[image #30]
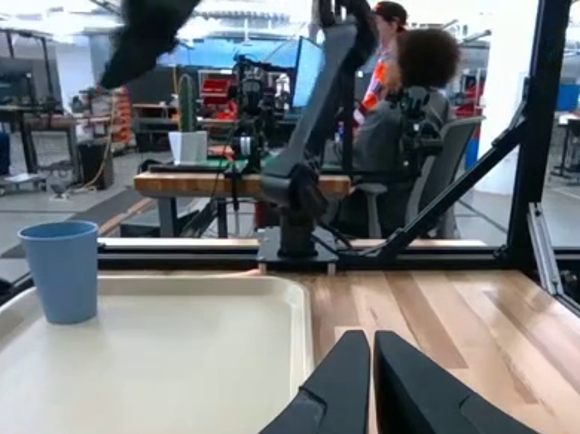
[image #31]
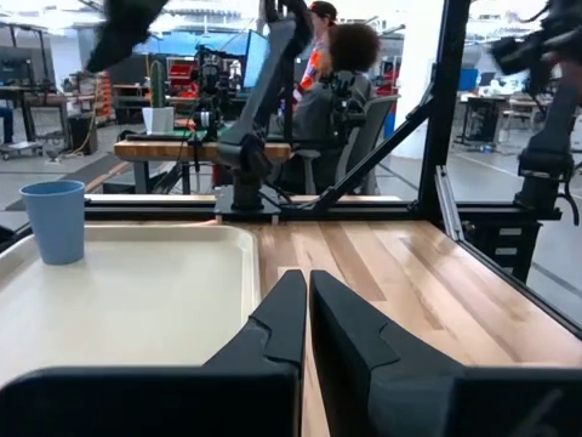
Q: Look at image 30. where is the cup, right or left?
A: Left
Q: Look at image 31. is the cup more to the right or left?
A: Left
